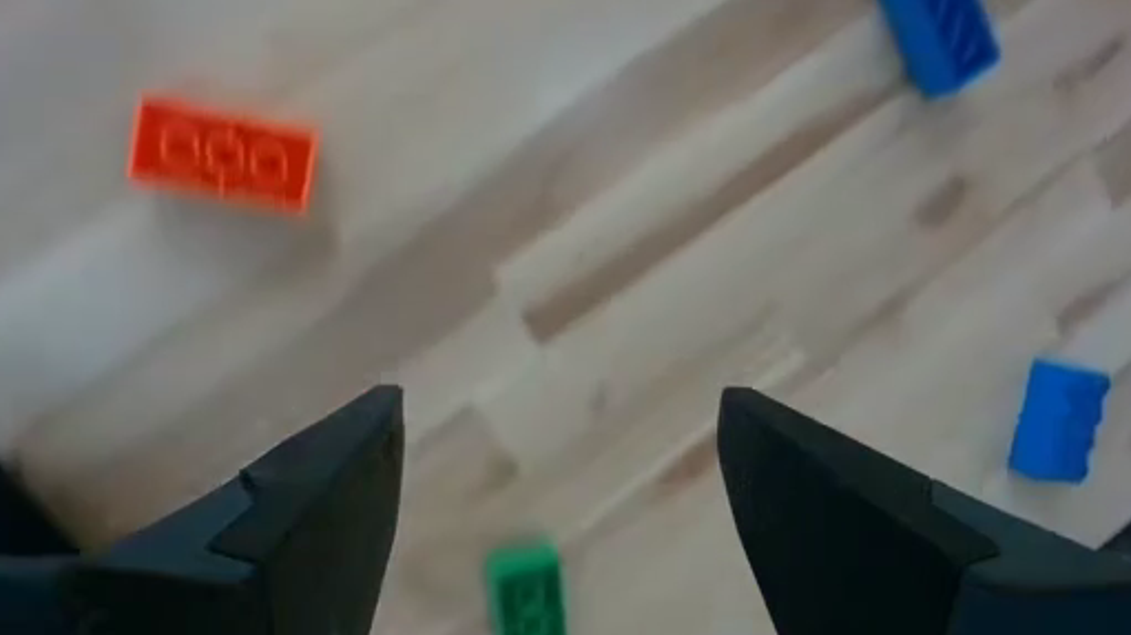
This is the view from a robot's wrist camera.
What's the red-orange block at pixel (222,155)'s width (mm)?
Around 31 mm, I'd say.
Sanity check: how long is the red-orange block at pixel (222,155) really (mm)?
About 64 mm.
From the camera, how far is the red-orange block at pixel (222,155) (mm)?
Around 267 mm.
